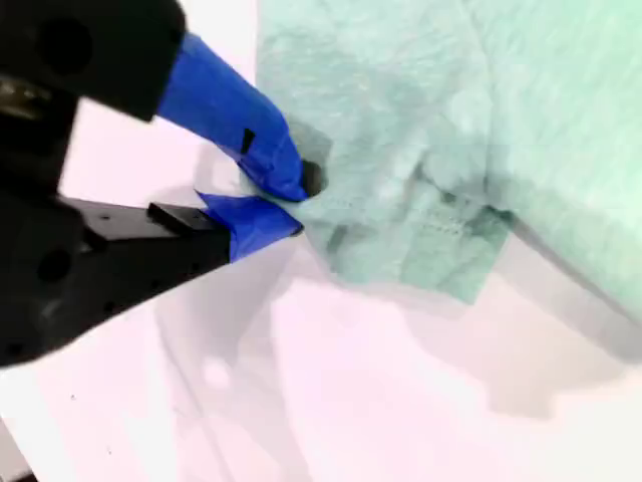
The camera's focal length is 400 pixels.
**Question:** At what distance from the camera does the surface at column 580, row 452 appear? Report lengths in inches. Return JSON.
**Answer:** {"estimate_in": 2.8}

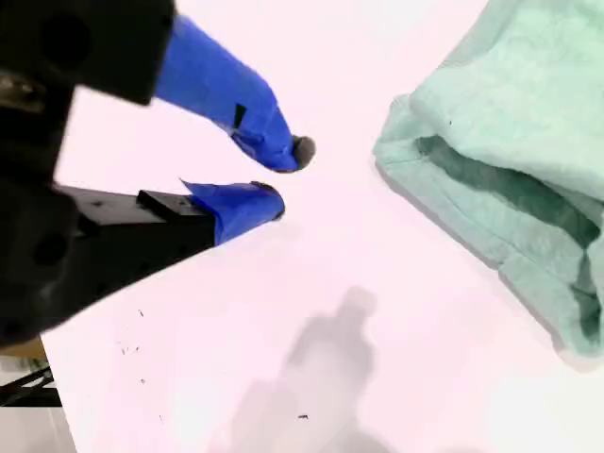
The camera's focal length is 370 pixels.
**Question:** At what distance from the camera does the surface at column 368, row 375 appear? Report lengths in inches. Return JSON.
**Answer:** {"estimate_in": 5.7}

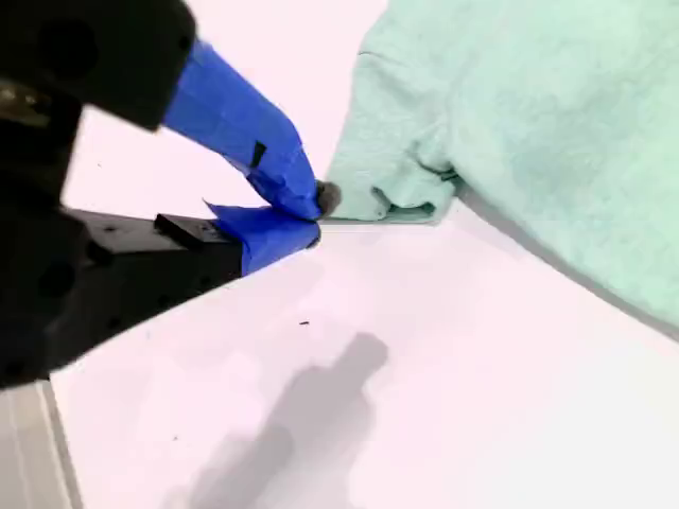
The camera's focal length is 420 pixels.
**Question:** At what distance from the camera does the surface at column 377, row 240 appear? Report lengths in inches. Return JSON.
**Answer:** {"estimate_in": 5.9}

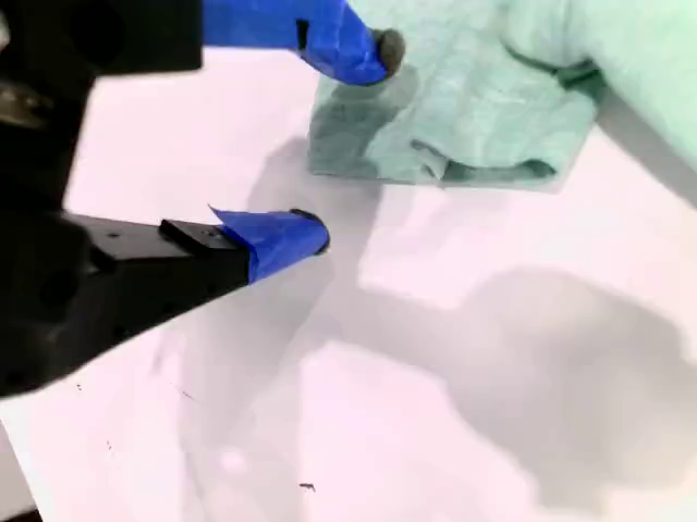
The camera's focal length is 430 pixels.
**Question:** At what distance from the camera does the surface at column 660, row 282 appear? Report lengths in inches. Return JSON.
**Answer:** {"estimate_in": 2.5}

